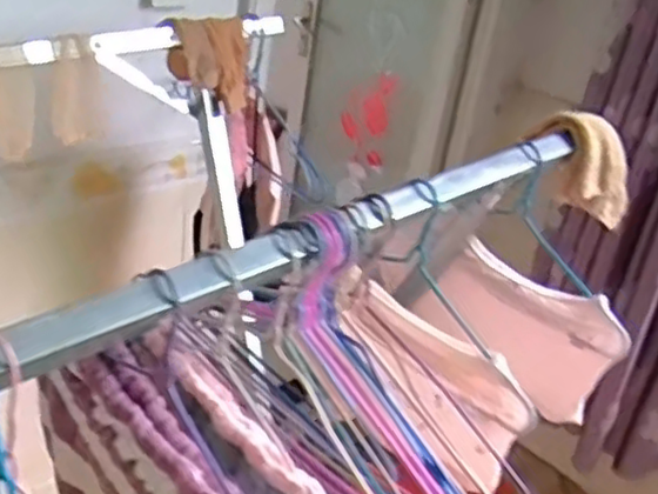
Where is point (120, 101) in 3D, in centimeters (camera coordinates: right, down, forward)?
(-34.1, -23.7, 127.2)

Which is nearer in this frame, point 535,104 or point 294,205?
point 294,205

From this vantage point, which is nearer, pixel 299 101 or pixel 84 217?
pixel 84 217

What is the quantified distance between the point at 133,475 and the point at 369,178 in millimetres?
1682

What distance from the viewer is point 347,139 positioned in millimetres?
2235

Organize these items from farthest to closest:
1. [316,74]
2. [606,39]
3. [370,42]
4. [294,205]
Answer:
[316,74]
[370,42]
[606,39]
[294,205]

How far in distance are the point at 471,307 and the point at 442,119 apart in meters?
1.185

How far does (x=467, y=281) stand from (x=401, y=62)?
49.12 inches

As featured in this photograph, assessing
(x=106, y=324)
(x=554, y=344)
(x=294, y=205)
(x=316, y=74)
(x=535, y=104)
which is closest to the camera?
(x=106, y=324)

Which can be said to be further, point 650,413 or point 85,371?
point 650,413

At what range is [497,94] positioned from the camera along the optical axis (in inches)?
74.42

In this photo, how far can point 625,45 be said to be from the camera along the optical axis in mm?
1586

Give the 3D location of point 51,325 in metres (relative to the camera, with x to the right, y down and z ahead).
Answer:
(-0.158, 0.045, 0.442)

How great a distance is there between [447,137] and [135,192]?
968 millimetres

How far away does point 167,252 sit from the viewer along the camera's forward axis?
1.355 metres

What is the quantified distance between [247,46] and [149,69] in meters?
0.166

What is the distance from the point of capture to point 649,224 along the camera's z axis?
159.7 centimetres

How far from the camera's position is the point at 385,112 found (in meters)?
2.122

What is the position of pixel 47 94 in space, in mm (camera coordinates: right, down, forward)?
(-333, -180, 919)

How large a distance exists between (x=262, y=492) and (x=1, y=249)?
80.8 centimetres

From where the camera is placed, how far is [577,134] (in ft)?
2.792

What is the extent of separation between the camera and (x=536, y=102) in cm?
182.6

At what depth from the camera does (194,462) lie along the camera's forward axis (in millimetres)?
522
